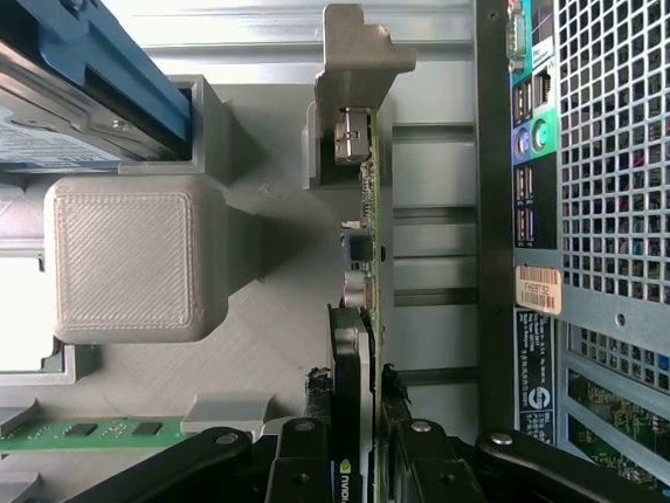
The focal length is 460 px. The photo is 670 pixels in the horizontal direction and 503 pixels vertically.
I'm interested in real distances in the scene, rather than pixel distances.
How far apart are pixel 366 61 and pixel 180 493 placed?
107 millimetres

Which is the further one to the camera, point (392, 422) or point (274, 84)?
point (274, 84)

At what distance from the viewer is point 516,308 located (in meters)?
0.212

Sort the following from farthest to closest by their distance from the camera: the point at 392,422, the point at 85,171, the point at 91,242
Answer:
1. the point at 85,171
2. the point at 392,422
3. the point at 91,242

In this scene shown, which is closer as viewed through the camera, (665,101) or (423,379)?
(665,101)

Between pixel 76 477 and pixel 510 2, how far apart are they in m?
0.299

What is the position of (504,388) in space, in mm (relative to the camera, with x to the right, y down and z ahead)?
(79, 64, 214)

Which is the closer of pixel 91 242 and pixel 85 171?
pixel 91 242

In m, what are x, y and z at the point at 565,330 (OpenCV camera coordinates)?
(0.103, 0.035, 0.205)

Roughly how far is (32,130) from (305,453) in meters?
0.119

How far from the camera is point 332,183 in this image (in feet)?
0.706

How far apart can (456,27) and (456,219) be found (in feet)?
0.308

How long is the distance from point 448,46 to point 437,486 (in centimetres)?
20.5

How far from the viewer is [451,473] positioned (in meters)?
0.084

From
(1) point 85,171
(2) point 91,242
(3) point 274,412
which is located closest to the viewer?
(2) point 91,242

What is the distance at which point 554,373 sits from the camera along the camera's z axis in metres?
0.213

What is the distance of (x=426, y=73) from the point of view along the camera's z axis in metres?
0.224

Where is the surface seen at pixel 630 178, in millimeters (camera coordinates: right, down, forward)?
(86, -21, 133)

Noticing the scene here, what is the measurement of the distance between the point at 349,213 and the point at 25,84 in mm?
144

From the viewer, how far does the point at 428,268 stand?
22.7 centimetres

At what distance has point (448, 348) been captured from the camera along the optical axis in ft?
0.747

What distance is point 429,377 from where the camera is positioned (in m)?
0.228

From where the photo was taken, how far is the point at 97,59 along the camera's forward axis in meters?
0.104
